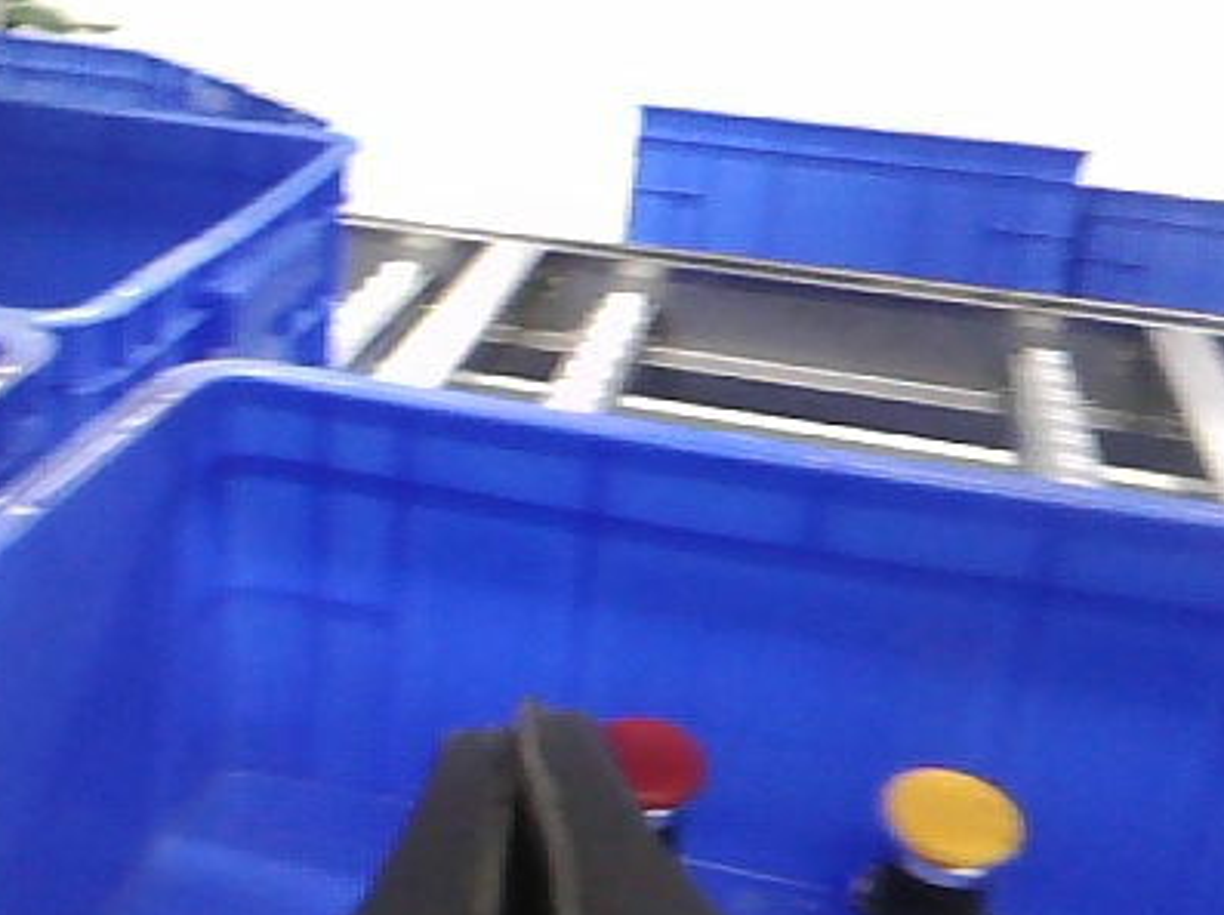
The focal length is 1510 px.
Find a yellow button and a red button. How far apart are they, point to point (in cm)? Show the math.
Yellow button: pixel (948, 817), depth ≈ 41.8 cm
Red button: pixel (661, 756), depth ≈ 43.9 cm
Gap in the image plane ≈ 7.8 cm
Depth gap = 43.9 - 41.8 = 2.1 cm
Straight-line distance = √(gap in the image plane² + depth gap²) = √(7.8² + 2.1²) = 8.1 cm
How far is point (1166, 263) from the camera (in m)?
1.264
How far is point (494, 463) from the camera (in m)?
0.464
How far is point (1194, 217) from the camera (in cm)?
125.5
